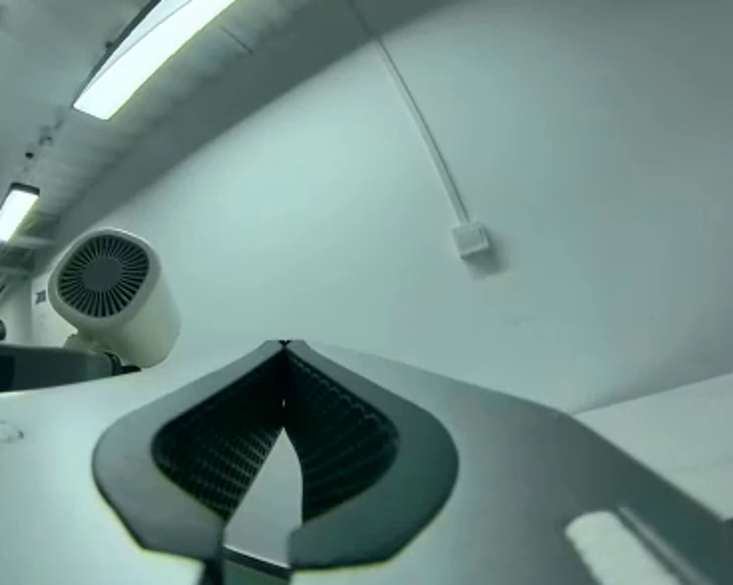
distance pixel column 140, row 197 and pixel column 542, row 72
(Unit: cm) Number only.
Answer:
214
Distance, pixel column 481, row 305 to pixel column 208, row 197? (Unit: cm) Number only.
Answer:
124
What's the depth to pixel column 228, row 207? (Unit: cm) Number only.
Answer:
121
